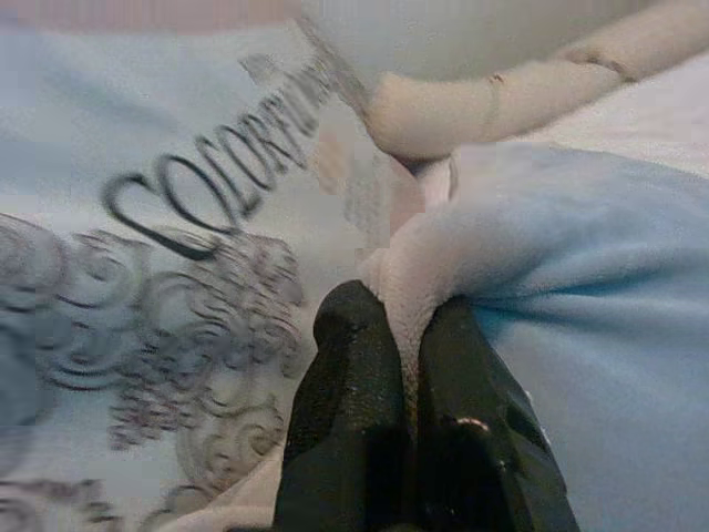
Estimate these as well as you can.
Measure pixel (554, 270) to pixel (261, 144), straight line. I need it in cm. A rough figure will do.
31cm
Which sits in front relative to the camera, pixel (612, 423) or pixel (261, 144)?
Pixel (612, 423)
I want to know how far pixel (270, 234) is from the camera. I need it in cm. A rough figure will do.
30cm
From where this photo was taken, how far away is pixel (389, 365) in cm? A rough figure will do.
7cm
